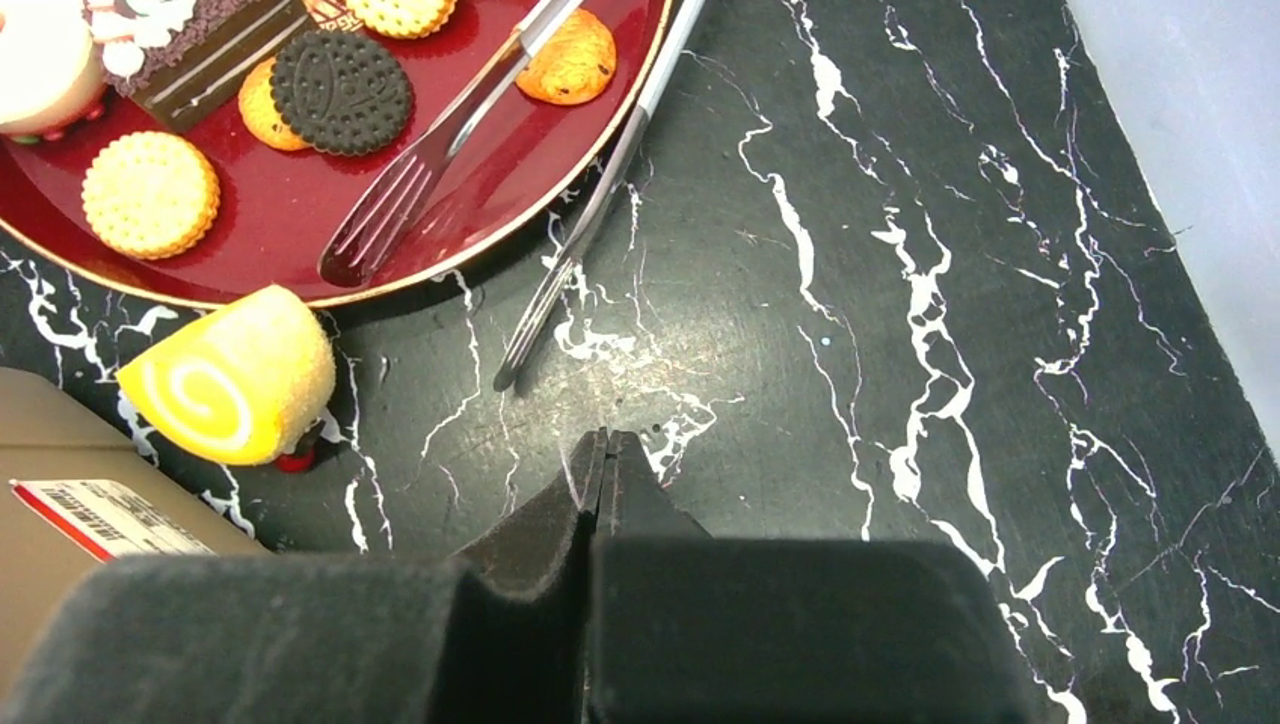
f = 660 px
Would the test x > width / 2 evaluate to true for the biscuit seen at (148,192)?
No.
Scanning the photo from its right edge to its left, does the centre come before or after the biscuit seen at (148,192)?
Before.
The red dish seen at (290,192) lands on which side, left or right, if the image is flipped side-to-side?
Right.
